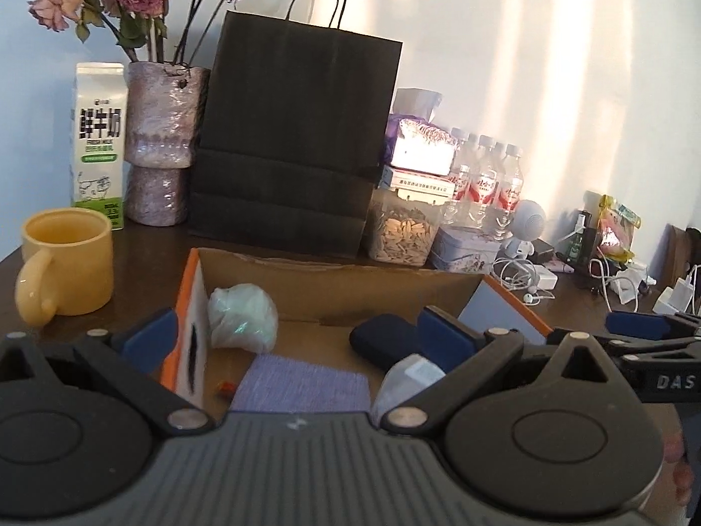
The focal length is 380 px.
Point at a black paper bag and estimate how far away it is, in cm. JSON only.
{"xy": [285, 171], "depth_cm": 52.4}
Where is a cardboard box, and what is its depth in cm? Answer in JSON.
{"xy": [321, 300], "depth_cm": 37.6}
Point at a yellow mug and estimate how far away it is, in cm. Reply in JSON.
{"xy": [68, 273], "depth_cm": 28.7}
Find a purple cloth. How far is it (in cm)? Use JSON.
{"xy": [277, 384], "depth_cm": 27.2}
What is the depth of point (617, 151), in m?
0.66
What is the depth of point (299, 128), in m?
0.51
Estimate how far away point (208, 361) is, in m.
0.30
